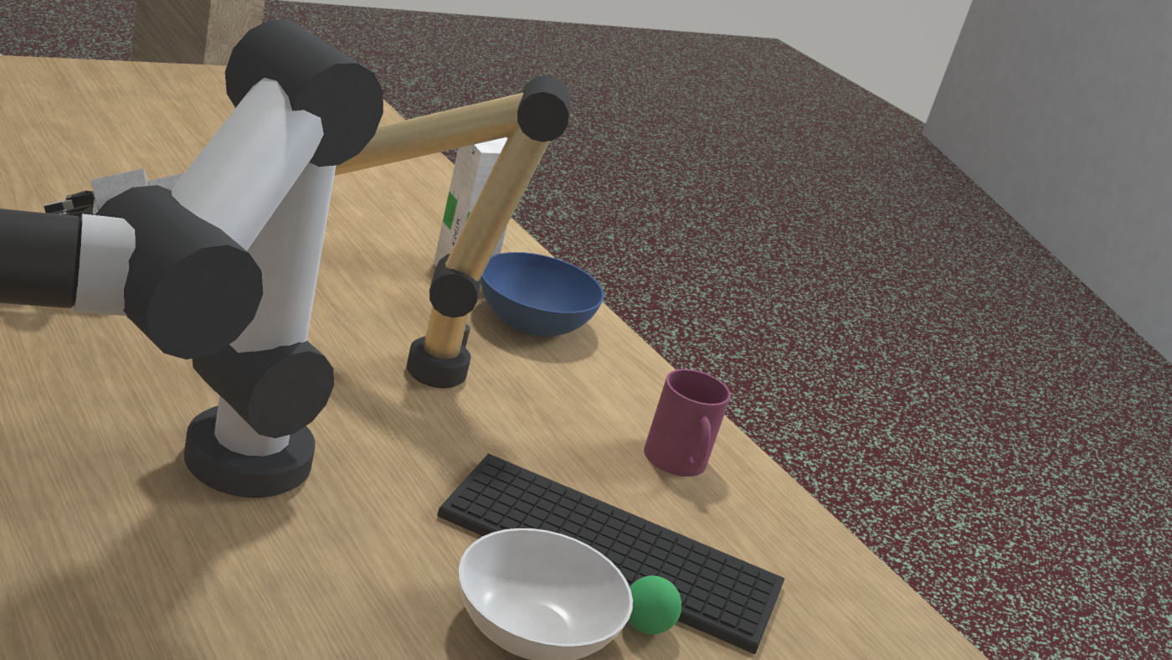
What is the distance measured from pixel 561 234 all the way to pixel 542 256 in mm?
2572

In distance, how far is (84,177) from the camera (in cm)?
191.1

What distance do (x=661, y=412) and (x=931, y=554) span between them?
1917 millimetres

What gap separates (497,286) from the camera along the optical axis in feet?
6.139

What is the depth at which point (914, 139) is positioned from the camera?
6546mm

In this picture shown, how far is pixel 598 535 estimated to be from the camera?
143.1cm

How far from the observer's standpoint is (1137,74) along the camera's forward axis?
5.156m

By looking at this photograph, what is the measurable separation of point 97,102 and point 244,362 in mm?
1039

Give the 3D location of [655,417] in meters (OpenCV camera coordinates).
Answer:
(0.083, 0.105, 1.606)

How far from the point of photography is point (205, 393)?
1.509m

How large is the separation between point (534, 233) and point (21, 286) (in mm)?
3438

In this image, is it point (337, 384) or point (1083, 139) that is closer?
point (337, 384)

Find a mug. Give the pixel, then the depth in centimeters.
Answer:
(686, 422), 156.8 centimeters

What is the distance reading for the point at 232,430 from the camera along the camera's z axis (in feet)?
4.452

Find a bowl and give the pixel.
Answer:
[543, 594]

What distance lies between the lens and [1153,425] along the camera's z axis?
14.061 feet

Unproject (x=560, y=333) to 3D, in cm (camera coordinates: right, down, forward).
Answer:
(-3.4, 0.5, 180.2)

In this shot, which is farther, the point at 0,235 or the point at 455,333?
the point at 455,333

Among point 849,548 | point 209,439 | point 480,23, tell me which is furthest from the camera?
point 480,23
